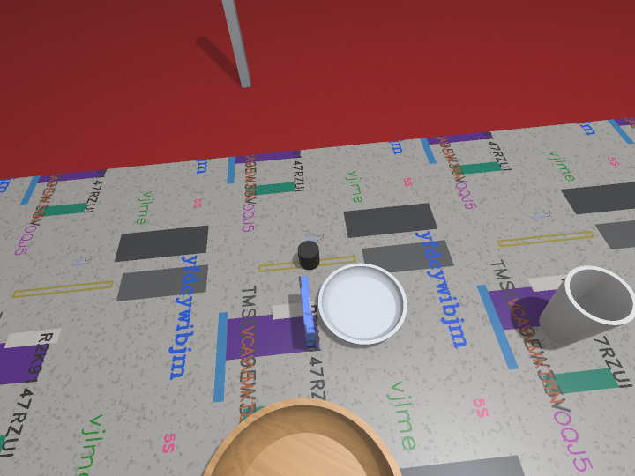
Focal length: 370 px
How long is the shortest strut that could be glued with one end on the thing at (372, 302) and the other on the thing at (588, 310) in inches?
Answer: roughly 4.4 inches
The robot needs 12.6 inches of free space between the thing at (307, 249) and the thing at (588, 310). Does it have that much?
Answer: no
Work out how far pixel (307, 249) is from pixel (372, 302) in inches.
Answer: roughly 3.1 inches
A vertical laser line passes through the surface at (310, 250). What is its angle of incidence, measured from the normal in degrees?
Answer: roughly 0 degrees
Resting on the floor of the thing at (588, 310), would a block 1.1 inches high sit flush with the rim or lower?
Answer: yes
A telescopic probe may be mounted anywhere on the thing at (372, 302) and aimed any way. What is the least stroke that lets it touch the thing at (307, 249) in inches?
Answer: roughly 0.8 inches
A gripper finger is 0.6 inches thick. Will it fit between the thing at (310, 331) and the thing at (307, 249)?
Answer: yes
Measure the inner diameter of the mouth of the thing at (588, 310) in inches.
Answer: roughly 1.6 inches
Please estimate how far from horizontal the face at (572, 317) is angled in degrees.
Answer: roughly 83 degrees
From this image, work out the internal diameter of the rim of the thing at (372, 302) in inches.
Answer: roughly 2.8 inches
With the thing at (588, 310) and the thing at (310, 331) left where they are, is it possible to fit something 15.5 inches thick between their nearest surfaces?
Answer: no
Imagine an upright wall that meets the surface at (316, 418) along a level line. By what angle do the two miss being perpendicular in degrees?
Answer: roughly 60 degrees
